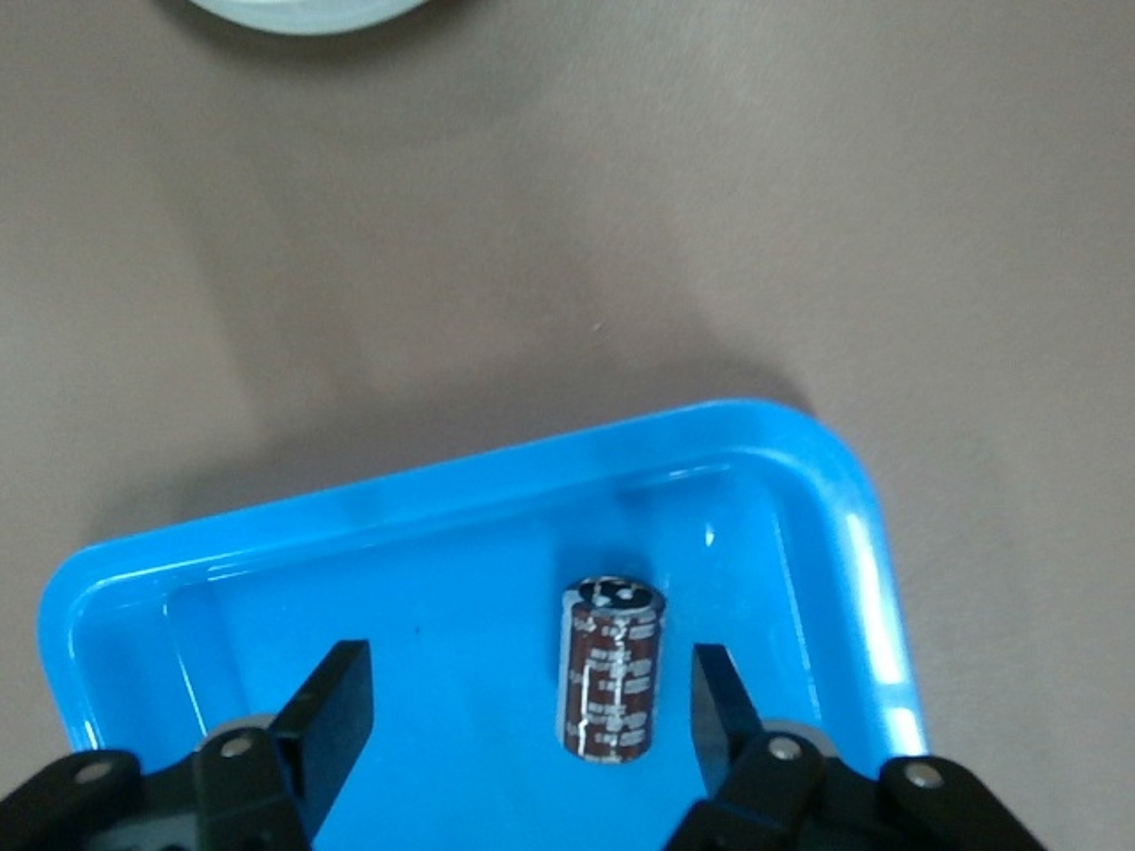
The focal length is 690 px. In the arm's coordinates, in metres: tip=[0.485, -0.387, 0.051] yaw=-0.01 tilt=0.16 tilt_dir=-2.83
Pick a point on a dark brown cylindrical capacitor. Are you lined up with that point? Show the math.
Dark brown cylindrical capacitor: at (612, 612)
Going straight down, the gripper lands at: (555, 632)
Gap right in the picture: about 0.017 m
Gap up in the picture: about 0.009 m
Picture right, in the arm's axes = (cos(yaw), sin(yaw)) = (cos(-0.01), sin(-0.01)) = (1.000, -0.010)
Picture up, in the arm's axes = (-sin(yaw), cos(yaw)) = (0.010, 1.000)
Move = gap right * picture right + gap up * picture up = 0.017 * (1.000, -0.010) + 0.009 * (0.010, 1.000) = (0.017, 0.009) m
Target = tip + move = (0.485, -0.387) + (0.017, 0.009) = (0.502, -0.378) m
Length of the move = sqrt(0.017^2 + 0.009^2) = 0.019 m
Lined up (within 0.02 m)? 0.019 < 0.02, so yes
